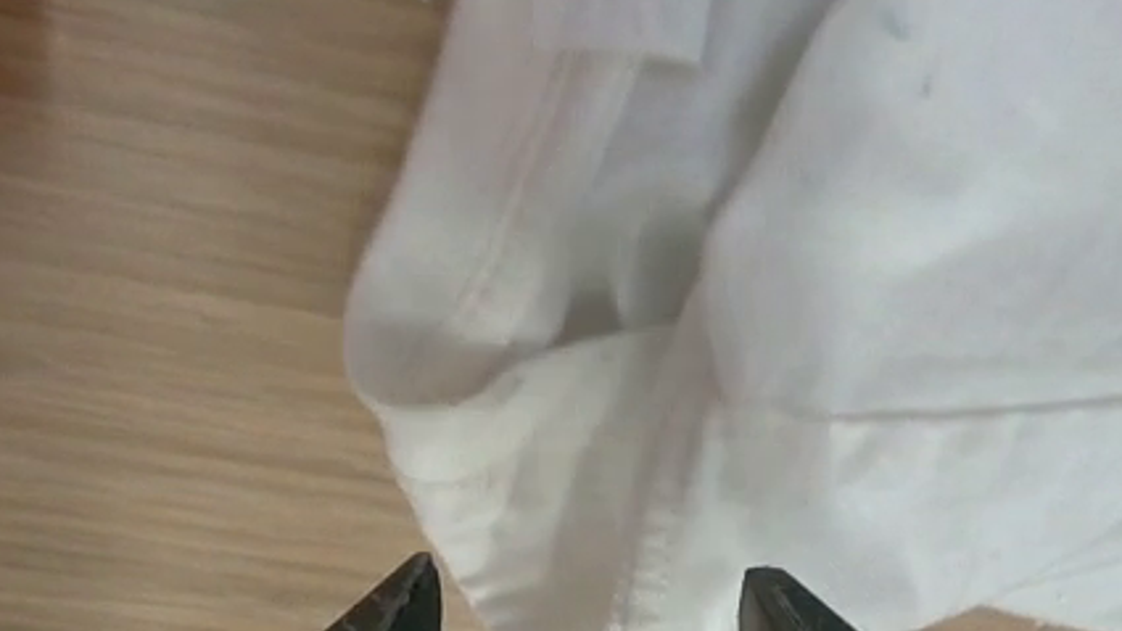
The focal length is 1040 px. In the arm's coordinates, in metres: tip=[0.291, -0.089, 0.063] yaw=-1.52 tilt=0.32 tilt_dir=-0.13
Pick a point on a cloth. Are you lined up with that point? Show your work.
Cloth: at (1020, 275)
Where the gripper would land: (583, 418)
Error right in the picture ≈ 0.074 m
Error up in the picture ≈ 0.027 m
Picture right, in the arm's axes = (cos(yaw), sin(yaw)) = (cos(-1.52), sin(-1.52)) = (0.051, -0.999)
Picture up, in the arm's axes = (-sin(yaw), cos(yaw)) = (0.999, 0.051)
Move = error right · picture right + error up · picture up = 0.074 · (0.051, -0.999) + 0.027 · (0.999, 0.051) = (0.031, -0.073) m
New position = tip + move = (0.291, -0.089) + (0.031, -0.073) = (0.322, -0.162) m
Distance to move = √(0.031² + (-0.073)²) = 0.079 m
Lined up (within 0.02 m)? 0.079 ≥ 0.02, so no
